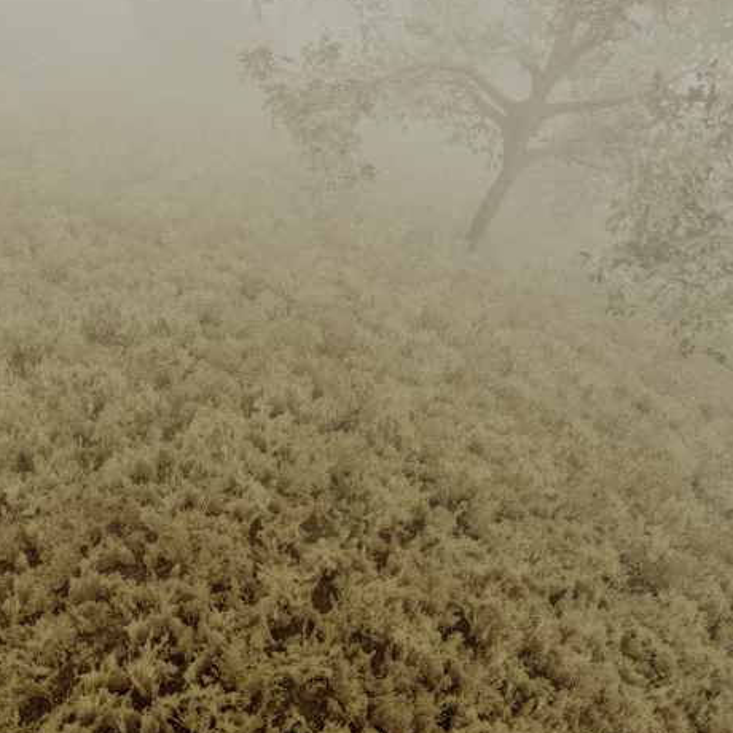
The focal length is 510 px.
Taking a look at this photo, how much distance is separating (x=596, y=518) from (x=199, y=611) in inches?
191

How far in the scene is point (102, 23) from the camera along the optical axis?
92.7 ft

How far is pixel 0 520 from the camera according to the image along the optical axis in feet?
17.1

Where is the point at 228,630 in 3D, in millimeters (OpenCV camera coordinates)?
(-1275, 2415, 4750)

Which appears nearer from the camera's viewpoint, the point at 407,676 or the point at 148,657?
the point at 148,657

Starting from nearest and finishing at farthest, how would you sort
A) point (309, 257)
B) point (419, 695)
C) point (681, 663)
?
point (419, 695) < point (681, 663) < point (309, 257)

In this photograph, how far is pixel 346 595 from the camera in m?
5.20

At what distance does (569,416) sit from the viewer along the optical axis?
345 inches

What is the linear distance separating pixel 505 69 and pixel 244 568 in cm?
2892

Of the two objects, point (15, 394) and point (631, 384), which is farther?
point (631, 384)

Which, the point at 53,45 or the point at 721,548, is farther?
the point at 53,45

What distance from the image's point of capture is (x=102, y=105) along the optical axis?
15241 mm

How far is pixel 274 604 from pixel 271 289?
21.2 ft

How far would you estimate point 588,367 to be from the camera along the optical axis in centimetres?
966

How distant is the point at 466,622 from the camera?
18.8ft

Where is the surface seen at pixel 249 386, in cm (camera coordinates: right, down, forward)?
(-178, 29, 766)

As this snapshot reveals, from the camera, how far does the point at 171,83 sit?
67.1 ft

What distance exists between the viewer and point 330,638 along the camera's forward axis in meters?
5.05

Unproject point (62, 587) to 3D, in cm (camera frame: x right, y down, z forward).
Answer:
(-294, 212, 492)

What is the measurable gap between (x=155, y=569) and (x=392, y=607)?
2475 millimetres

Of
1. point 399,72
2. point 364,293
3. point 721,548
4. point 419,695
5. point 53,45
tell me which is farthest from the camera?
point 53,45

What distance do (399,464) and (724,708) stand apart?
4.01 metres

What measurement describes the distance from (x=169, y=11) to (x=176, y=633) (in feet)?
80.4
